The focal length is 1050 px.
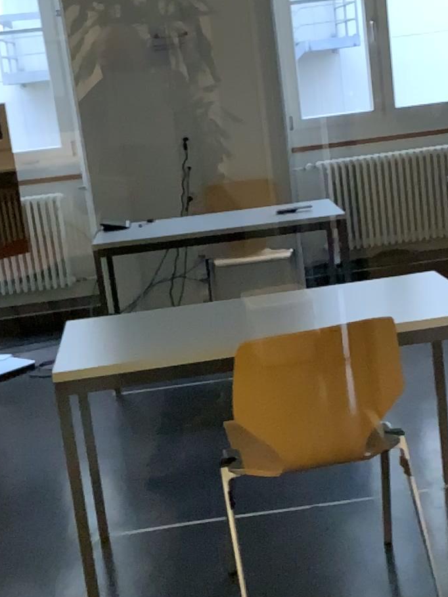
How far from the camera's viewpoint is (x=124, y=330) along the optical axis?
2999mm

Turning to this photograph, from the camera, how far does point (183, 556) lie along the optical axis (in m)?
3.23

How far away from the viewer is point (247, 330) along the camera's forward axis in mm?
2917

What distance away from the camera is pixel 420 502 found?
336 centimetres

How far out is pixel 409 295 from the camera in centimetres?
289

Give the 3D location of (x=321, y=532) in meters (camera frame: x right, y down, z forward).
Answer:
(0.30, 0.73, 3.27)

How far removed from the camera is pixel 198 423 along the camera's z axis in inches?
179

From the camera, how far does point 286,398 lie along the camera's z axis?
2.57m

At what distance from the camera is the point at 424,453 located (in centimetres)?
355

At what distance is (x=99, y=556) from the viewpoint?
327 cm
